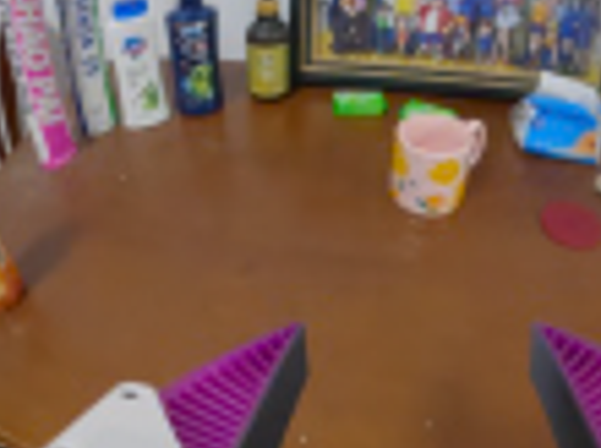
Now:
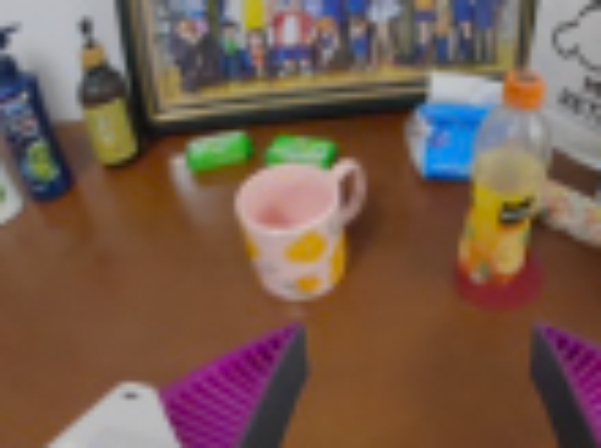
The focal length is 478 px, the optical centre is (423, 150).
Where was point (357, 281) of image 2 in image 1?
[464, 216]
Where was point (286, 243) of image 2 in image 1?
[431, 165]
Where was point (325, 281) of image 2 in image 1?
[448, 204]
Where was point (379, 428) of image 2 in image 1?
[477, 309]
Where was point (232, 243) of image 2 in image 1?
[370, 170]
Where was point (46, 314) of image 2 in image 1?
[195, 199]
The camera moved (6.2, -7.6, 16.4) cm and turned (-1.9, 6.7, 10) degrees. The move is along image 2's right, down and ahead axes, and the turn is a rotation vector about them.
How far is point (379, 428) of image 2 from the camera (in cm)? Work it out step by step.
Match in image 1: (477, 309)
Lens distortion: too large to triangulate
Estimated depth ≈ 33.1 cm
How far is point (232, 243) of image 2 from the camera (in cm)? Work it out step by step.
Match in image 1: (370, 170)
Lens distortion: too large to triangulate
Estimated depth ≈ 48.3 cm
